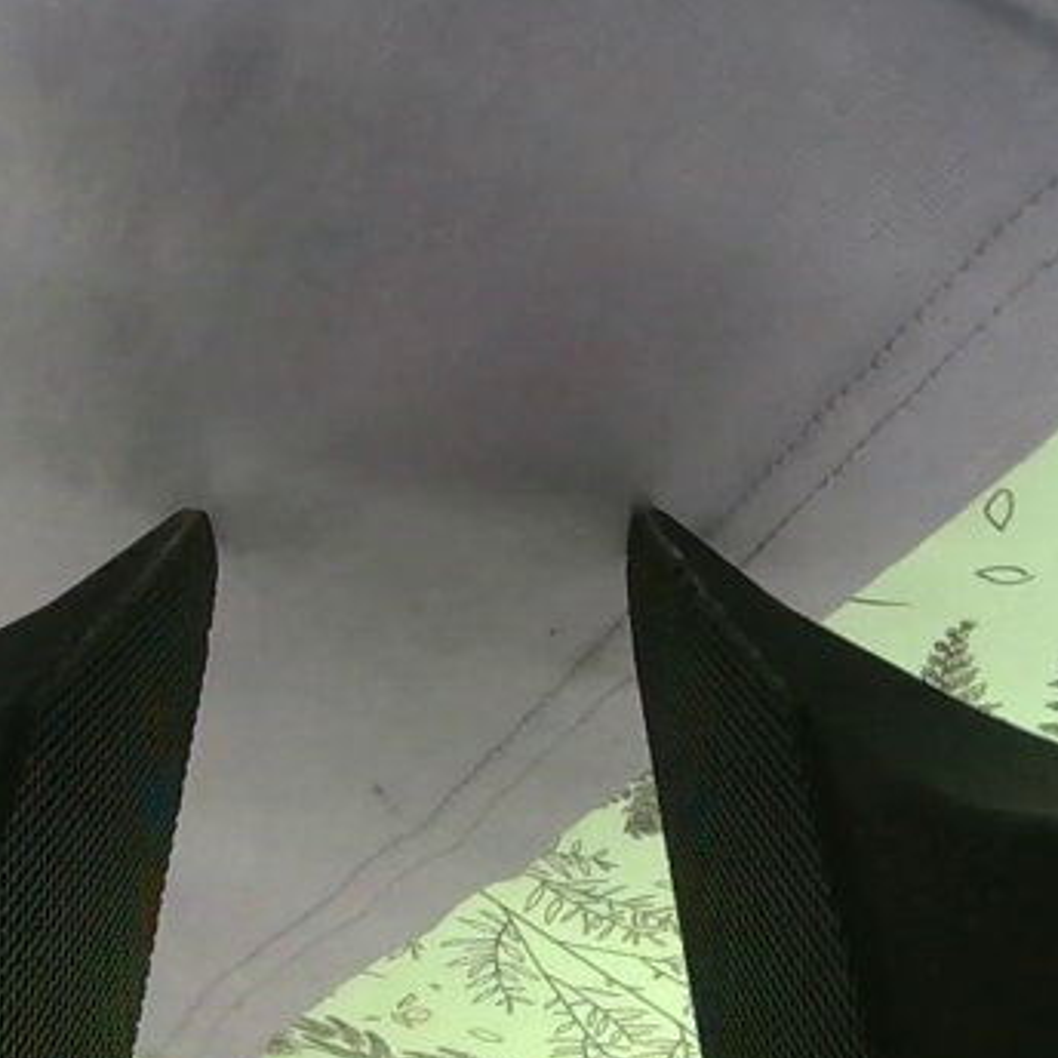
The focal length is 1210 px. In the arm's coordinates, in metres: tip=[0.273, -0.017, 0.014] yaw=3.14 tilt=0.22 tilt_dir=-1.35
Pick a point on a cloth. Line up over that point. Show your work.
Cloth: at (53, 87)
Going straight down, the gripper lands at: (419, 508)
Offset right in the image: about -0.035 m
Offset up in the image: about 0.056 m
Image right, in the arm's axes = (cos(yaw), sin(yaw)) = (cos(3.14), sin(3.14)) = (-1.000, 0.002)
Image up, in the arm's axes = (-sin(yaw), cos(yaw)) = (-0.002, -1.000)
Move = offset right * image right + offset up * image up = -0.035 * (-1.000, 0.002) + 0.056 * (-0.002, -1.000) = (0.035, -0.056) m
Target = tip + move = (0.273, -0.017) + (0.035, -0.056) = (0.308, -0.073) m
Distance to move = sqrt(0.035^2 + (-0.056)^2) = 0.066 m
Already lined up (within 0.02 m)? 0.066 >= 0.02, so no
